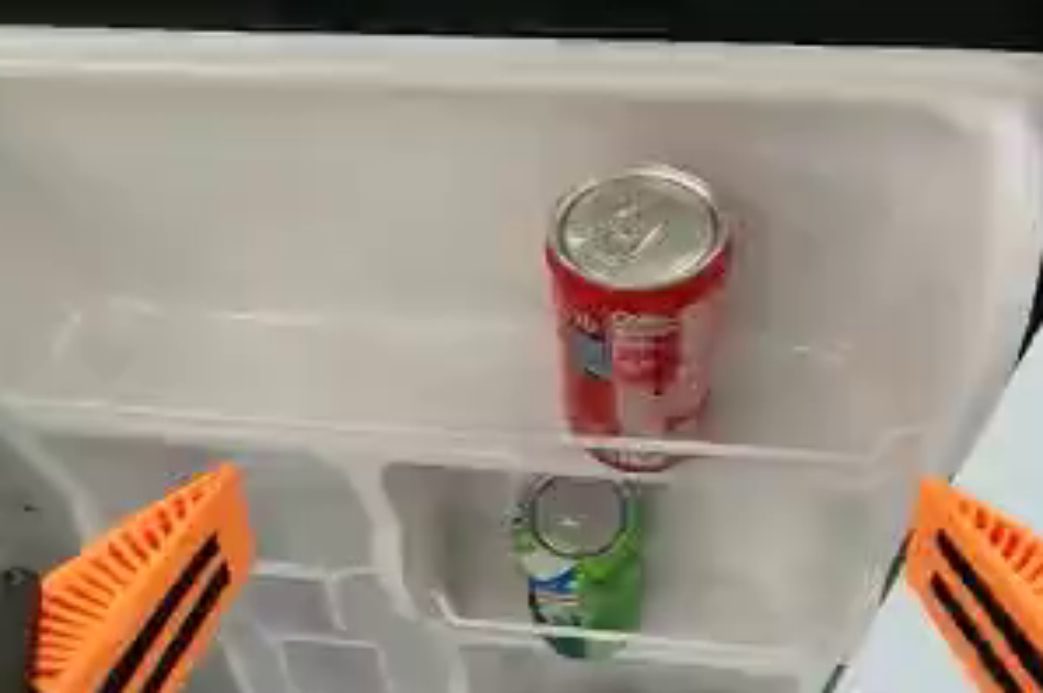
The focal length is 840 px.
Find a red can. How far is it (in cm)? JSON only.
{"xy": [638, 309], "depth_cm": 23.7}
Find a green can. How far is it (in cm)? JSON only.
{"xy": [579, 568], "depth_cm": 37.7}
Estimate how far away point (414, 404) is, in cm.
31.8
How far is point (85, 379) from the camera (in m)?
0.329
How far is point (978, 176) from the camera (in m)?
0.229
